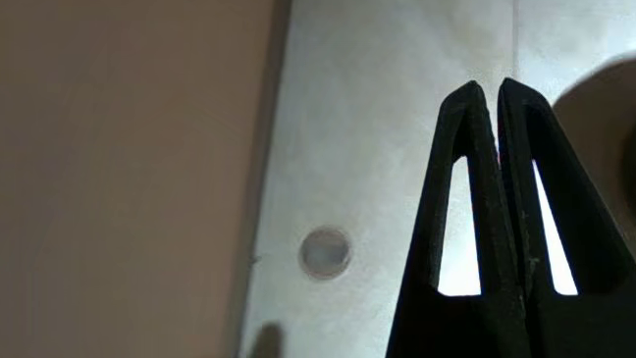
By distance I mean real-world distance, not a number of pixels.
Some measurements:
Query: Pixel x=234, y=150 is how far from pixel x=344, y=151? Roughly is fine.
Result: 157mm
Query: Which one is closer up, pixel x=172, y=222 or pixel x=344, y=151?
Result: pixel x=172, y=222
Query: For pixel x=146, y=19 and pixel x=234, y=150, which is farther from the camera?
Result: pixel x=234, y=150
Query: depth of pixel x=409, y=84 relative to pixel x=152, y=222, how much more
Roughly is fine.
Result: 301mm
